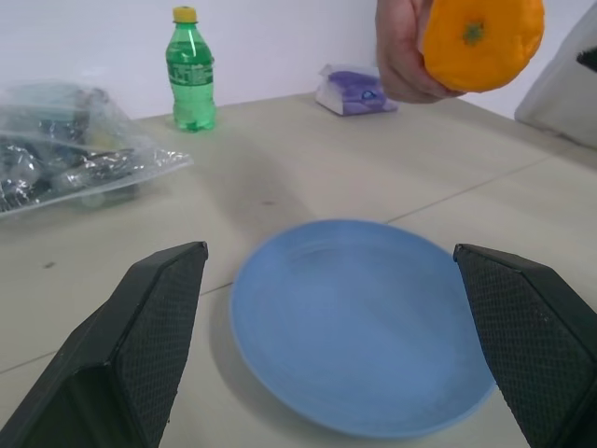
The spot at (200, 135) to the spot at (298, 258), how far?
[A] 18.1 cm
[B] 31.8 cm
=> B
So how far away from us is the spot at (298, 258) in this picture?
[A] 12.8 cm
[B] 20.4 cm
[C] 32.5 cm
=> C
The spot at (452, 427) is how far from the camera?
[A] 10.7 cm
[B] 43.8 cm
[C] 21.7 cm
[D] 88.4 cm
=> C
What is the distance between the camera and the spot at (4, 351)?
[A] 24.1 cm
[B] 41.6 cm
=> A
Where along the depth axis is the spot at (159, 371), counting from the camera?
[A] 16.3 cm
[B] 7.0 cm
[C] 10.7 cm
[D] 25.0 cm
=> B
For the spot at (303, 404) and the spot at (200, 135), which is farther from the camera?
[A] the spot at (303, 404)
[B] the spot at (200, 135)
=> B
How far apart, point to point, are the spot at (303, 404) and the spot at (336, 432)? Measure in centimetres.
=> 2.3 cm
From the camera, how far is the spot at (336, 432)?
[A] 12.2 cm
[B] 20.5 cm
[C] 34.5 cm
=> B
